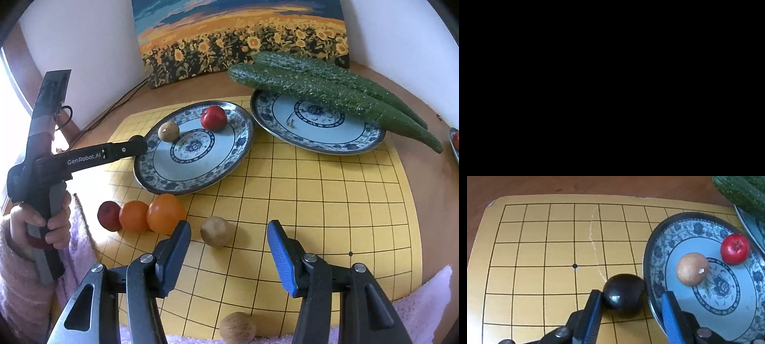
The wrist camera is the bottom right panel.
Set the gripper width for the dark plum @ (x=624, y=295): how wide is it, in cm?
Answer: About 2.6cm.
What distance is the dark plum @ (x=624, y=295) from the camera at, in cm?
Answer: About 11.2cm.
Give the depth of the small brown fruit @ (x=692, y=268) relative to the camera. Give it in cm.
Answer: About 13.1cm.
